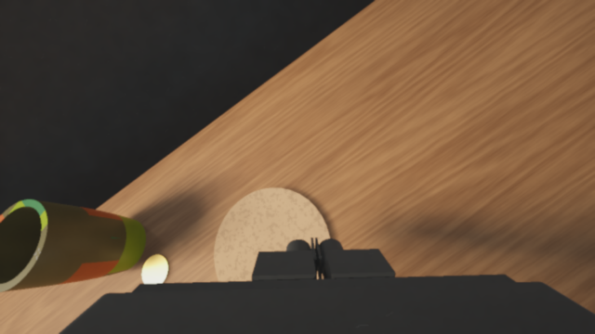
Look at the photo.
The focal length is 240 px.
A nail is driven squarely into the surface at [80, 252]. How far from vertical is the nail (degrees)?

89

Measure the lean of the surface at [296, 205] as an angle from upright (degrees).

90

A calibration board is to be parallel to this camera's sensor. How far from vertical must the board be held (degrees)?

66

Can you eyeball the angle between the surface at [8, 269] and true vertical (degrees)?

0

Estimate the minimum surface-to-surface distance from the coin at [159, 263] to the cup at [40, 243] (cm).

0.8

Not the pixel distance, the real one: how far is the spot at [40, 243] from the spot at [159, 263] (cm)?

7.9

